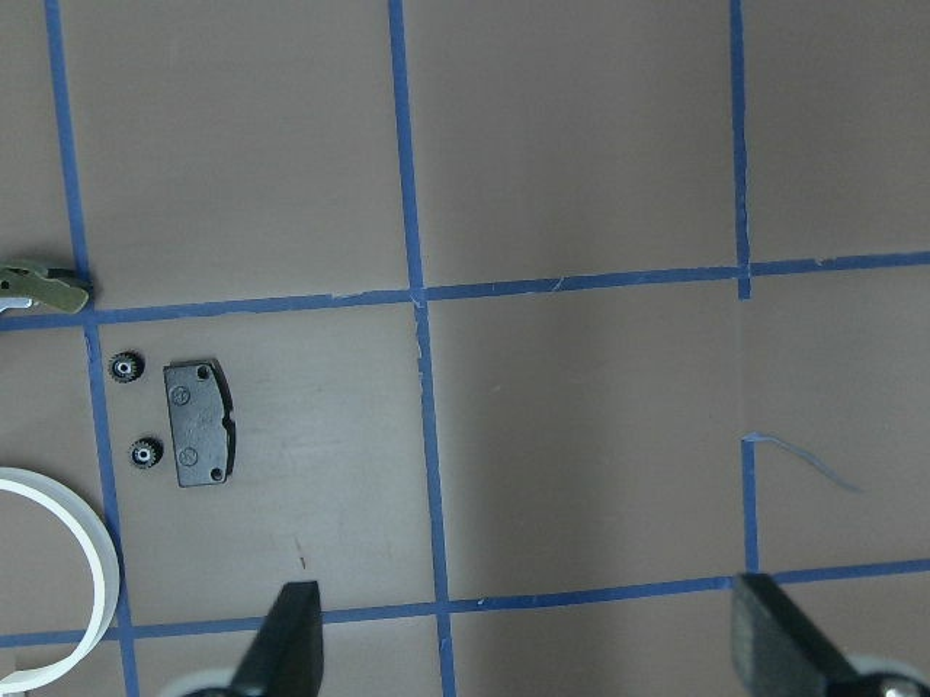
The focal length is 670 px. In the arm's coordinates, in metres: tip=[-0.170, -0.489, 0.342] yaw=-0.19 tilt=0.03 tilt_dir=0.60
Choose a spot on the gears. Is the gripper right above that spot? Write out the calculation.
Gears: at (125, 371)
Where the gripper would land: (475, 389)
Gap right in the picture ≈ -0.255 m
Gap up in the picture ≈ 0.016 m
Picture right, in the arm's axes = (cos(yaw), sin(yaw)) = (cos(-0.19), sin(-0.19)) = (0.982, -0.189)
Picture up, in the arm's axes = (-sin(yaw), cos(yaw)) = (0.189, 0.982)
Move = gap right × picture right + gap up × picture up = -0.255 × (0.982, -0.189) + 0.016 × (0.189, 0.982) = (-0.247, 0.064) m
Target = tip + move = (-0.170, -0.489) + (-0.247, 0.064) = (-0.417, -0.425) m
Length of the move = √((-0.247)² + 0.064²) = 0.255 m
Lined up (within 0.02 m)? 0.255 ≥ 0.02, so no
